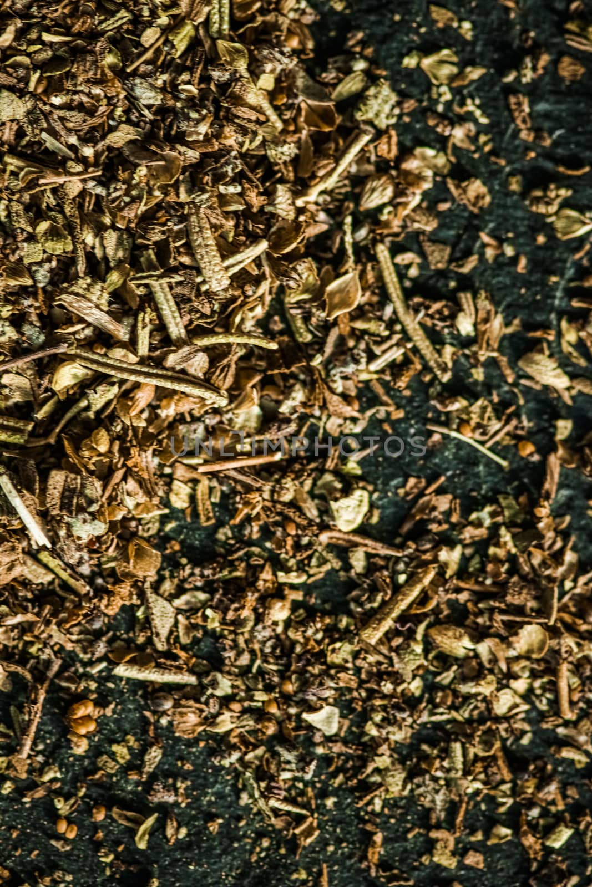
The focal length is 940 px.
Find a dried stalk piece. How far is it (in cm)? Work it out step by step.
Location: (150, 375)
Edge pixels: (68, 354), (226, 397)
Apparent size = sqrt((226 - 68)^2 + (397 - 354)^2) = 164 px
Actual size: about 1.0 cm
Distance from the camera = focal length * actual size / apparent size = 940 * 1.0 / 164 = 5.7 cm
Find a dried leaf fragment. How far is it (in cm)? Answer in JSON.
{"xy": [206, 248], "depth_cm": 6.0}
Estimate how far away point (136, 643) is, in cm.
6.5
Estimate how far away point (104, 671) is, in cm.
6.6
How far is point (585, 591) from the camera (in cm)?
6.8
